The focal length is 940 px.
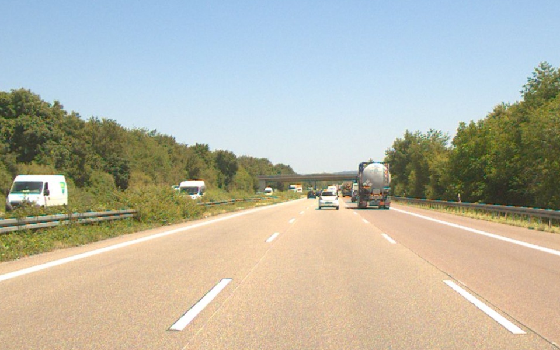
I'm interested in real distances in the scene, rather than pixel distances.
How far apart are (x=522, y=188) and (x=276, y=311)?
65.0 m

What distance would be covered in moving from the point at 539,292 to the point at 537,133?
163 ft

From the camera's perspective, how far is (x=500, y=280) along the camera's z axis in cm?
1602

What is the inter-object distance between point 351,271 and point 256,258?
342cm

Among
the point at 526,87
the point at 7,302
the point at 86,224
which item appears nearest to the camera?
the point at 7,302

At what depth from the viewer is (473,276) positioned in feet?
55.2

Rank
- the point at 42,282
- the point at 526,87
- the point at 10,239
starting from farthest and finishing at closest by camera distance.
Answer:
1. the point at 526,87
2. the point at 10,239
3. the point at 42,282

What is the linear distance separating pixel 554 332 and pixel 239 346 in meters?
3.54

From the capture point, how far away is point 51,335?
10.1m

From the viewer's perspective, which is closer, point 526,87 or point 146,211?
point 146,211

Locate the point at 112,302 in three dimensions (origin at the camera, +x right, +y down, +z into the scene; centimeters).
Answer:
(-225, 165, 1291)

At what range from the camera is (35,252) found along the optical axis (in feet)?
75.4

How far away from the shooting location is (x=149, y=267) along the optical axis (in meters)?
18.8

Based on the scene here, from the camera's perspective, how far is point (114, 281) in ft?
52.0

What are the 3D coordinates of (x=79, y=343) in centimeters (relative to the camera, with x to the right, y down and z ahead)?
(-199, 159, 949)

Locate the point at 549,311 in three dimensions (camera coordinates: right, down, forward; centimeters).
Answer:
(344, 166, 1182)

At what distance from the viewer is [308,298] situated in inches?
523

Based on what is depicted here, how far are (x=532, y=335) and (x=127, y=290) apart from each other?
6743 mm

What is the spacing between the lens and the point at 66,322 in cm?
1100

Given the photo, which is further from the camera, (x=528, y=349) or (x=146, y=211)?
(x=146, y=211)

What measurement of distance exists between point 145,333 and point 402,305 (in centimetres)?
387

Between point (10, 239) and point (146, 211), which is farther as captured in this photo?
point (146, 211)

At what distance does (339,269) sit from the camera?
60.2ft
